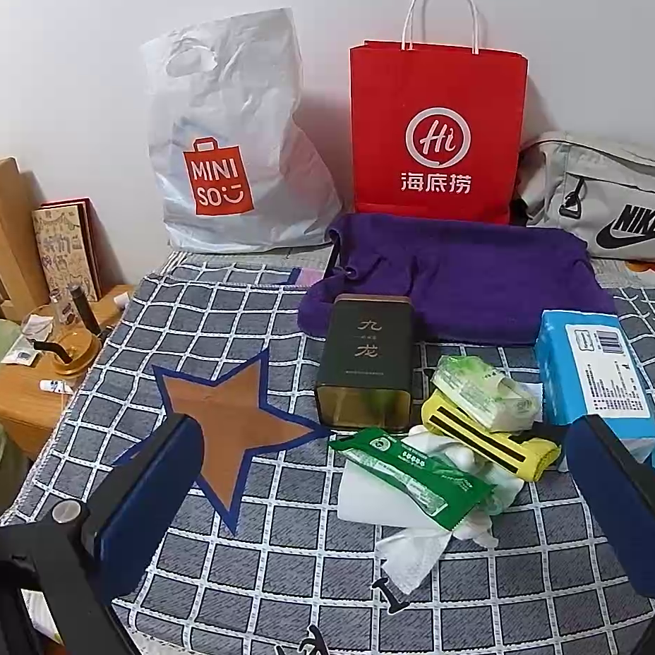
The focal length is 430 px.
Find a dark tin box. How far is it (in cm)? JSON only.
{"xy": [367, 362], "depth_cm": 35.7}
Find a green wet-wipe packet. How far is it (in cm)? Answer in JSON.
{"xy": [411, 471], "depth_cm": 29.2}
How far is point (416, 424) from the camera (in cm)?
37.9
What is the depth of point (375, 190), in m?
0.598
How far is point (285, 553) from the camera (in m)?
0.278
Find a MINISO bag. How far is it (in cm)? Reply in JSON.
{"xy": [231, 143], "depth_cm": 46.0}
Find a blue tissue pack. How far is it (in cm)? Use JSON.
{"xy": [595, 369], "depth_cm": 35.8}
